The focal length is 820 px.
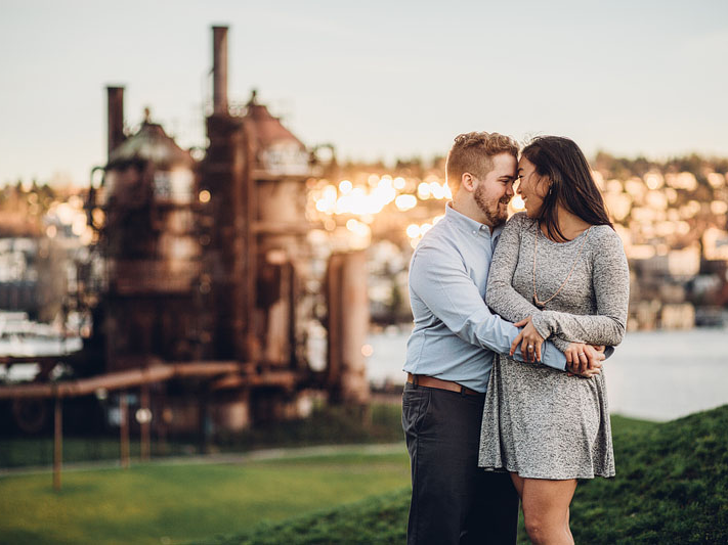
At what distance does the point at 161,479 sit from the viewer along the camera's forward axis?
50.9ft

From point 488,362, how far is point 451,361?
188mm

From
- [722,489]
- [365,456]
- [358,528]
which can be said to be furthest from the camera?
[365,456]

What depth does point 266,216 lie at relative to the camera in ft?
95.7

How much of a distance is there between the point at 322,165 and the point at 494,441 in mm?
26733

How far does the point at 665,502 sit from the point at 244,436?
2092cm

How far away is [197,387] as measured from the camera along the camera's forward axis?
2673 cm

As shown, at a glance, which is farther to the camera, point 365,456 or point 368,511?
point 365,456

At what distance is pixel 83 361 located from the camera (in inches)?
1214

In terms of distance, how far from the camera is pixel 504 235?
13.2ft

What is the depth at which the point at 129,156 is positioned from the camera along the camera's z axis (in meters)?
30.5

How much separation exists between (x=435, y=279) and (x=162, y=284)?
1027 inches

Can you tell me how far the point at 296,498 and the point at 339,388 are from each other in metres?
12.7

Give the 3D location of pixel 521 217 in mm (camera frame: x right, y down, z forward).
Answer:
(785, -275, 4081)

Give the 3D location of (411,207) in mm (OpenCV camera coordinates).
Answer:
(1128, -1569, 19633)

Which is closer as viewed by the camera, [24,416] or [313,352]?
[24,416]

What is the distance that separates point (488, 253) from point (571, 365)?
76 centimetres

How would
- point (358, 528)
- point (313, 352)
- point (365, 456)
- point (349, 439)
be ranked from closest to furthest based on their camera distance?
point (358, 528) < point (365, 456) < point (349, 439) < point (313, 352)

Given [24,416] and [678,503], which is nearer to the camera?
[678,503]

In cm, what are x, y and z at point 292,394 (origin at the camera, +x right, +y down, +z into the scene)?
(-243, 413, 2781)

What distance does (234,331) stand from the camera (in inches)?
1052

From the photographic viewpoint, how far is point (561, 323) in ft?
12.1

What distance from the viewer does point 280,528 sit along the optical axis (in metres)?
9.36
